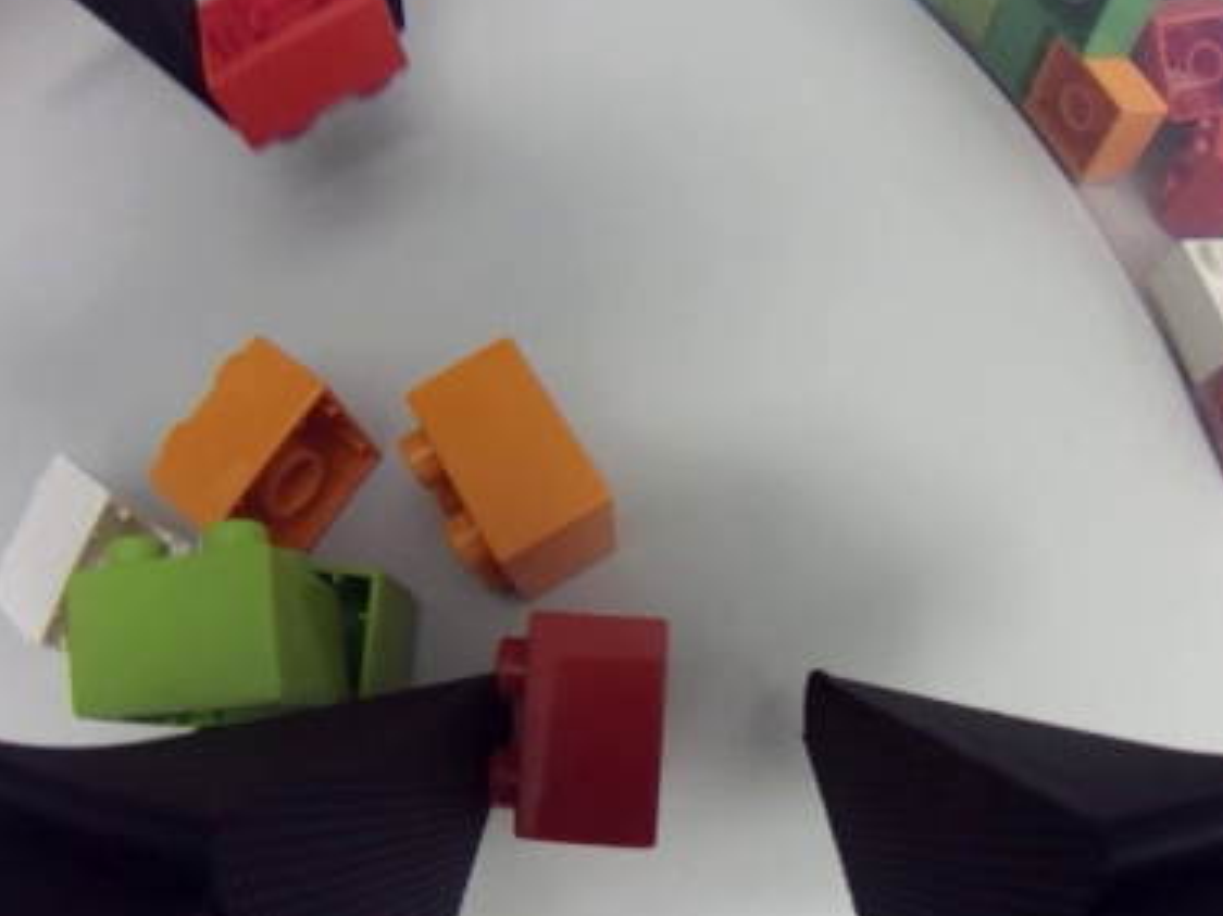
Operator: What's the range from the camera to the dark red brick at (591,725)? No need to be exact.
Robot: approximately 4 inches
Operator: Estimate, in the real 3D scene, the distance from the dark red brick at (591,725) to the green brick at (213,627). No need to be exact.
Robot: approximately 2 inches
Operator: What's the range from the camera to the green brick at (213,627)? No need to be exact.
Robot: approximately 3 inches
